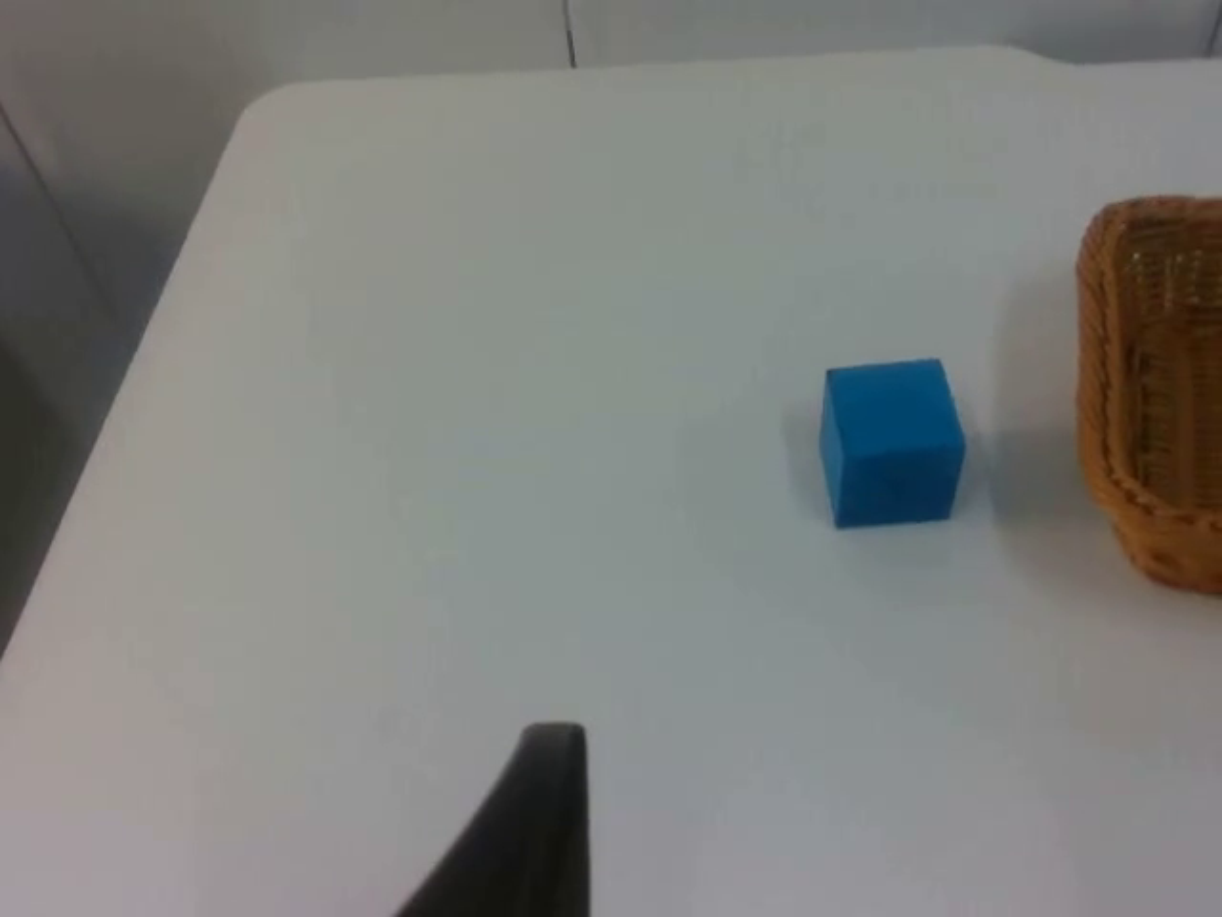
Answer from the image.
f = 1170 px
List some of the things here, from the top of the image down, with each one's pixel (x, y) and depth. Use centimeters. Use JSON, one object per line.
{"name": "brown wicker basket", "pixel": [1150, 270], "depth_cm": 53.7}
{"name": "blue cube", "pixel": [892, 440], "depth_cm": 47.0}

